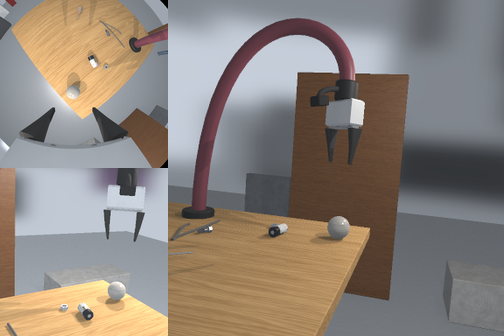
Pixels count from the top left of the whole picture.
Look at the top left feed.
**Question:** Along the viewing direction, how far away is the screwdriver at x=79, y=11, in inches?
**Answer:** I'd estimate 10.1 in.

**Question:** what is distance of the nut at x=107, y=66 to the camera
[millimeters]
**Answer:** The nut at x=107, y=66 sits about 327 mm away.

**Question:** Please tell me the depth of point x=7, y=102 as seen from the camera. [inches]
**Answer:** That's 39.8 in.

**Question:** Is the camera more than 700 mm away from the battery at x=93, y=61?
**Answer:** no

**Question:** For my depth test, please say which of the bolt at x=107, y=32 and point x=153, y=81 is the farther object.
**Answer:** Point x=153, y=81 is deeper.

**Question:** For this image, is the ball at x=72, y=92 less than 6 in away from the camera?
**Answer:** no

